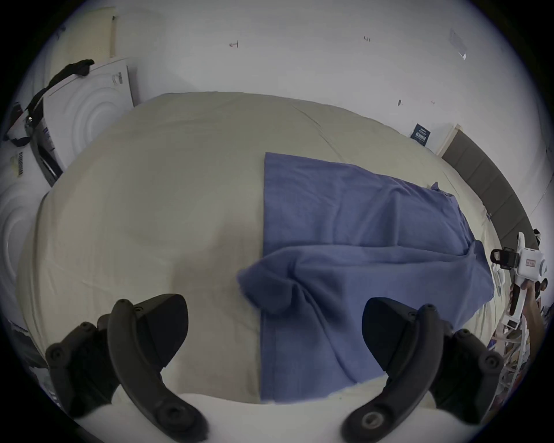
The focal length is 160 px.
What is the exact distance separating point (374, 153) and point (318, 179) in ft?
0.858

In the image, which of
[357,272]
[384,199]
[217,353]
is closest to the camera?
[217,353]

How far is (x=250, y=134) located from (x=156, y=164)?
194 mm

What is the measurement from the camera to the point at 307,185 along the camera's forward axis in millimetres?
239

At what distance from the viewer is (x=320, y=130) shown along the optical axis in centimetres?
38.0

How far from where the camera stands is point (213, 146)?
0.874 ft

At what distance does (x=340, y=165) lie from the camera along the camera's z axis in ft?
0.949

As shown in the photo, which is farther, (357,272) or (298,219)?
(298,219)

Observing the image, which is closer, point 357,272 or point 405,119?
point 357,272

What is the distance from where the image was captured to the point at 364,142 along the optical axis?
0.399 m

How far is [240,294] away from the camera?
0.461 feet

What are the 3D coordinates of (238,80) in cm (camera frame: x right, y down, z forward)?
(-20.1, -73.3, 61.8)

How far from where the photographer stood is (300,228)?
0.632ft

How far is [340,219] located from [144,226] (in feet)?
0.834

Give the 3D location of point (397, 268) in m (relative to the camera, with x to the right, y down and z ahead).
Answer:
(0.157, 0.060, 0.172)

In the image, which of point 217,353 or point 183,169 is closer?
point 217,353

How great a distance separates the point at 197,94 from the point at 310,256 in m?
0.831

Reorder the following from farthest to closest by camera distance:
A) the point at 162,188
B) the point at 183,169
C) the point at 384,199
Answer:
the point at 384,199 → the point at 183,169 → the point at 162,188

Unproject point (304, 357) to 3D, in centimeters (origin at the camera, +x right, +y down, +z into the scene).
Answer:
(2.4, 12.2, 11.3)

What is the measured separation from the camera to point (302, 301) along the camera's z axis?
14.0cm

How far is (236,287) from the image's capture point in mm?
144

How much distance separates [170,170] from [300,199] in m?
0.211
